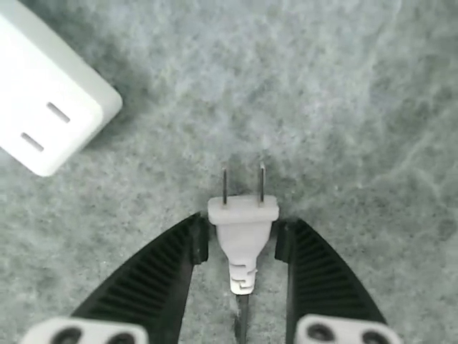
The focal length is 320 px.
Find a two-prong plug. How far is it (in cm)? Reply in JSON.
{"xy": [243, 213], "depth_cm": 11.5}
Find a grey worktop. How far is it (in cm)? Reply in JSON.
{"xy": [358, 107], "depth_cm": 11.0}
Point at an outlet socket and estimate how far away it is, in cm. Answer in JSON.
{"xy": [43, 107], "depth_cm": 9.4}
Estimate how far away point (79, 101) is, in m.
0.093
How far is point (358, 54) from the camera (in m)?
0.103
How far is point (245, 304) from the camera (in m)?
0.140
